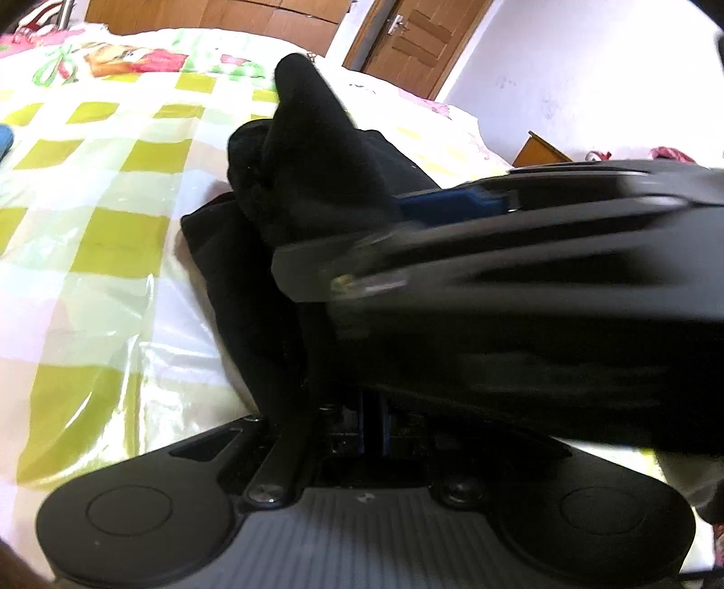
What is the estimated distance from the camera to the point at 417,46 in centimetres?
201.4

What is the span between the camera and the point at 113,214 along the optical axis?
0.156 meters

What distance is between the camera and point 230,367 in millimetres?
138

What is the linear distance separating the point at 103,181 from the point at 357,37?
2720mm

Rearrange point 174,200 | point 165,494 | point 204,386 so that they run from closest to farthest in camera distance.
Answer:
point 165,494 < point 204,386 < point 174,200

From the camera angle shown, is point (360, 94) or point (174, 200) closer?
point (174, 200)

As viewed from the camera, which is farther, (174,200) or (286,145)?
(174,200)

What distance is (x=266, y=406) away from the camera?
0.405ft

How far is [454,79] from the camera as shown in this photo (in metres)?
2.424

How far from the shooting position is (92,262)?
13.1 centimetres

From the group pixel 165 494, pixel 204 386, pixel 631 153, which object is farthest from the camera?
pixel 631 153

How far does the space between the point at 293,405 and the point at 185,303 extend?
0.076 meters

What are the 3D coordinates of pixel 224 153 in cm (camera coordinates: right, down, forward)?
(-12.4, -14.0, 25.4)

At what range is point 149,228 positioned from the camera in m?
0.165

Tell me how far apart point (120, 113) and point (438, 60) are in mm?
2896

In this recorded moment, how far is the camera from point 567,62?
4.739 feet

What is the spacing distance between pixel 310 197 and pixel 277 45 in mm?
979

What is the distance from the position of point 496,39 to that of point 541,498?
3140 millimetres

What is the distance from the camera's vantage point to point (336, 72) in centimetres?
68.7

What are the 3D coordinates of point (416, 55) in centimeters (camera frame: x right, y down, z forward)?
(40.2, -204.5, 208.0)

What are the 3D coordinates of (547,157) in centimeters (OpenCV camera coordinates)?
(82.3, -70.4, 125.3)

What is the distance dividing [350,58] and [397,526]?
289.1 cm

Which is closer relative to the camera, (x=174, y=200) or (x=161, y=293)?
(x=161, y=293)
